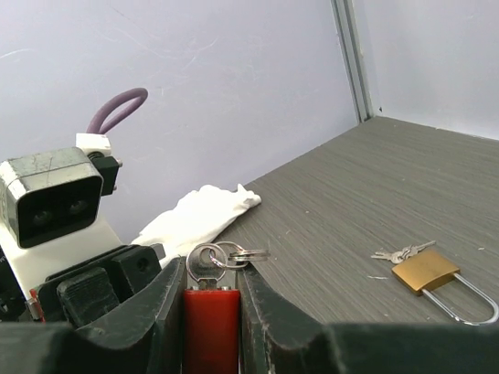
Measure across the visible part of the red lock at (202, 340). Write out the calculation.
Physical size: about 1.7 cm
Edges: (183, 340), (237, 341)
Size in the image = sqrt((237 - 183)^2 + (341 - 340)^2) = 54 px
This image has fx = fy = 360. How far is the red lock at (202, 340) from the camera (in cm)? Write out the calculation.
Depth = focal length * physical size / size in the image = 360 * 1.7 / 54 = 11.3 cm
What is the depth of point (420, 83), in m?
0.70
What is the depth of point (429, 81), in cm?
68.1
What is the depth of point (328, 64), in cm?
83.2
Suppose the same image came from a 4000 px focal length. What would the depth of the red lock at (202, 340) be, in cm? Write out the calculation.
Depth = focal length * physical size / size in the image = 4000 * 1.7 / 54 = 125.9 cm
